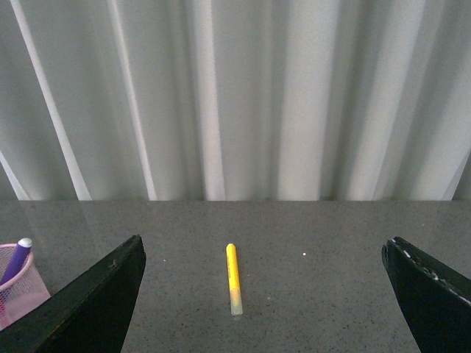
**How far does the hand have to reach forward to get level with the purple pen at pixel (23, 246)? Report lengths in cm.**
approximately 18.8 cm

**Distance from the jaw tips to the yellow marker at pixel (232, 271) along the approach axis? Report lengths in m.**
approximately 0.246 m

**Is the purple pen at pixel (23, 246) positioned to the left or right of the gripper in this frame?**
left

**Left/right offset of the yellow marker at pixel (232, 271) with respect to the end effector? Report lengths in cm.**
left: 1.4 cm

